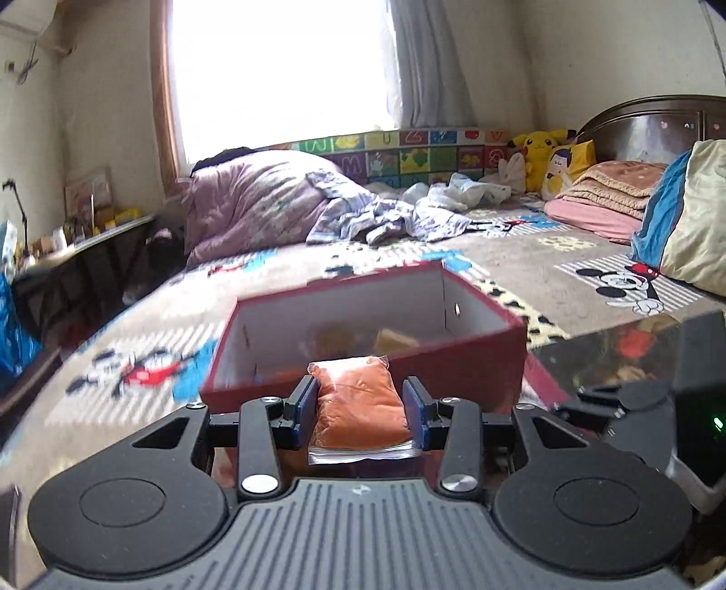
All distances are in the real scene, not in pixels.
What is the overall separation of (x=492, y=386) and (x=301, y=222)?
3.435ft

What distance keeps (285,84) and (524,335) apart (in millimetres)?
1844

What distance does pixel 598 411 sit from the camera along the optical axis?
18.9 cm

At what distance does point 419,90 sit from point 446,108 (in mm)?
186

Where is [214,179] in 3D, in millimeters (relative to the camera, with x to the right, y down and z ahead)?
(-596, -500, 1238)

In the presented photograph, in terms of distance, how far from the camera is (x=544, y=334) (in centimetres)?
44.3

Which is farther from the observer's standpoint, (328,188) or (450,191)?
(450,191)

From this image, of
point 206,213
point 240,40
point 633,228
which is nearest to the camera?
point 633,228

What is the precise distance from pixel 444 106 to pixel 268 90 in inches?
38.25

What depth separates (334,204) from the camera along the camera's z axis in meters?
1.22

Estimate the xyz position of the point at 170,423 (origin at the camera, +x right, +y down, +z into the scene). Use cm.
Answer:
(-5.3, 3.4, 8.0)

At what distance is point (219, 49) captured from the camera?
1.41 metres

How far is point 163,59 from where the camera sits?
131.4 cm

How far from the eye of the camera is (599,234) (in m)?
0.87

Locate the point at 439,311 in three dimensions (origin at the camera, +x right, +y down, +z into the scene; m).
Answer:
(0.113, 0.013, 0.475)

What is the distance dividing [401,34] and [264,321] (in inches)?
69.10

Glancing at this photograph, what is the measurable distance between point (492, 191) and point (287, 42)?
1378 millimetres

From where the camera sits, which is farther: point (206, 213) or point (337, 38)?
point (337, 38)

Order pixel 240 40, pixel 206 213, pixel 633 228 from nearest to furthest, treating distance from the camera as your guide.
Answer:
pixel 633 228 → pixel 206 213 → pixel 240 40

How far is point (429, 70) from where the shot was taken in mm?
1483

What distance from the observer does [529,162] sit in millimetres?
1612

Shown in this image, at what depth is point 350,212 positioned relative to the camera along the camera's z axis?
122.3cm

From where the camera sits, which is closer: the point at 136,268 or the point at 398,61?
the point at 398,61
